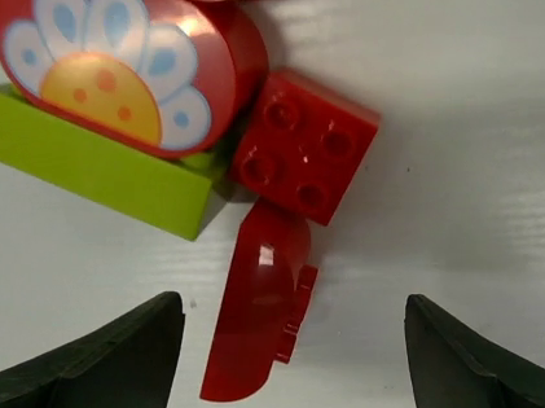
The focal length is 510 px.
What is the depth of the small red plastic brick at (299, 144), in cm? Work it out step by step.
Real size ≈ 3.0 cm
Edges: (252, 121), (355, 172)
Apparent size = √((355 - 252)² + (172 - 121)²) = 115 px
Depth = focal length · real size / apparent size = 510 · 3.0 / 115 = 13.3 cm
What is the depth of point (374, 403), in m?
0.19
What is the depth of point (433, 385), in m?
0.11
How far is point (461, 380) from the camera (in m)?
0.09
